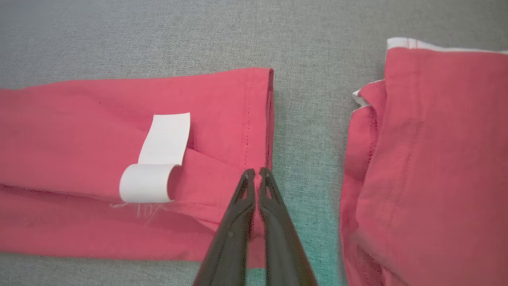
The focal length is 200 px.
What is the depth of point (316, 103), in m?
0.140
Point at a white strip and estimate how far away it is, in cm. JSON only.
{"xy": [145, 176], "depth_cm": 9.7}
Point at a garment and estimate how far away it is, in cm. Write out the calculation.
Position in the image: (74, 123)
Opposite edges: (136, 79), (136, 258)
Apparent size = 258 - 79 = 179 px
Physical size ~ 12.6 cm
Depth = focal length * physical size / apparent size = 200 * 12.6 / 179 = 14.1 cm
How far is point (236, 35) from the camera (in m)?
0.166
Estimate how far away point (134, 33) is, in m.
0.182
